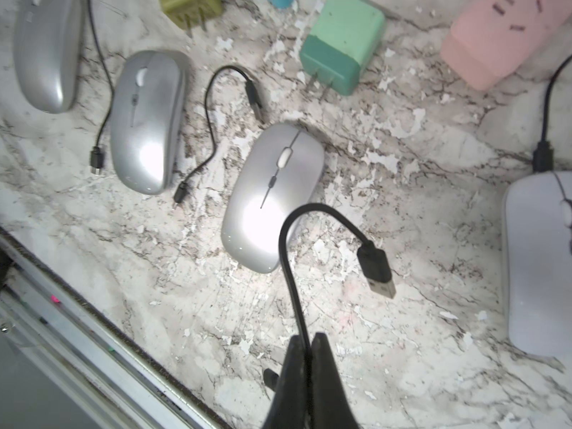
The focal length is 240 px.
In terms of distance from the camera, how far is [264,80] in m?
0.195

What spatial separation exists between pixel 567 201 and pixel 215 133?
0.243 m

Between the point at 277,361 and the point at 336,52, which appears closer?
the point at 336,52

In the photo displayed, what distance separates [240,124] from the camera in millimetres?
203

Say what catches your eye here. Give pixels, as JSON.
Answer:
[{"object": "black cable", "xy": [284, 242]}]

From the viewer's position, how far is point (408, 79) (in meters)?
0.165

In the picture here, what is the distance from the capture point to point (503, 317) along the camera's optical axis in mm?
159

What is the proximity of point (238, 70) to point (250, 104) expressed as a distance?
31 mm

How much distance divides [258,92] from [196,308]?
186 mm

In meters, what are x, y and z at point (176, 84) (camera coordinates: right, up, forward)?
(-0.087, 0.098, 0.199)

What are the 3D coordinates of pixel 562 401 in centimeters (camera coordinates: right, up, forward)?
(19.0, -12.0, 15.2)

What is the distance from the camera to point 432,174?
164mm

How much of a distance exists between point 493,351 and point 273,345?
0.166 metres

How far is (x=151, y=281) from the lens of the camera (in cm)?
24.0

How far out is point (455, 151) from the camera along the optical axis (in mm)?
159

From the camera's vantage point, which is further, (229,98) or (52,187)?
(52,187)

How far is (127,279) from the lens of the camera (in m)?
0.248

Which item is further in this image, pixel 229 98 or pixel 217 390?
pixel 217 390
